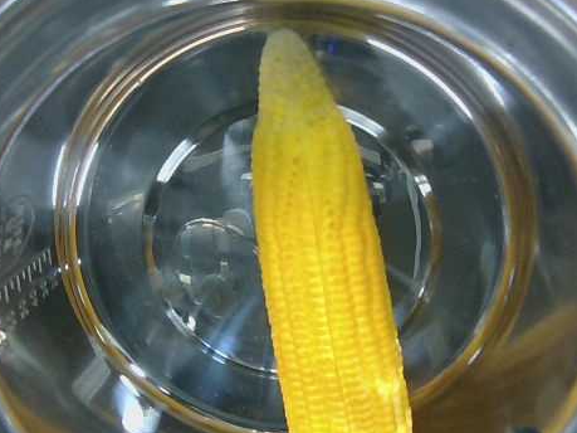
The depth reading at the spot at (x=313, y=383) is 0.211 m.
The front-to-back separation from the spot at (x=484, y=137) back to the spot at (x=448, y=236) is 0.037 m.
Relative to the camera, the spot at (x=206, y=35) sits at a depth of 0.214 m.
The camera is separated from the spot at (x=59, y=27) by 0.149 m.
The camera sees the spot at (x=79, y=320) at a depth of 0.257 m.
